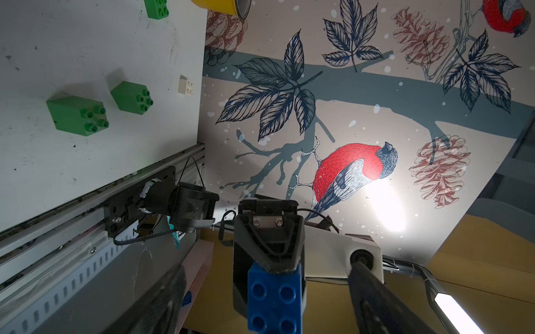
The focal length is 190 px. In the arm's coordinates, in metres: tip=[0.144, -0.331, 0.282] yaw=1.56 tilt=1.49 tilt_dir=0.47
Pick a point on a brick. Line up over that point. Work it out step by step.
Brick: pixel (274, 297)
Going straight down, the gripper lands: left of the image
Error right in the image ≈ -0.020 m (measured parallel to the ground, though from here the point appears right of the landing spot)
Error up in the image ≈ -0.011 m
Image right, in the arm's axes = (cos(yaw), sin(yaw)) = (cos(1.56), sin(1.56)) = (0.011, 1.000)
Image up, in the arm's axes = (-sin(yaw), cos(yaw)) = (-1.000, 0.011)
Move = error right * image right + error up * image up = -0.020 * (0.011, 1.000) + (-0.011) * (-1.000, 0.011) = (0.011, -0.020) m
Target = tip + move = (0.144, -0.331) + (0.011, -0.020) = (0.155, -0.351) m
Length of the move = sqrt(0.011^2 + (-0.020)^2) = 0.023 m
Lined up already (within 0.02 m)? 0.023 >= 0.02, so no
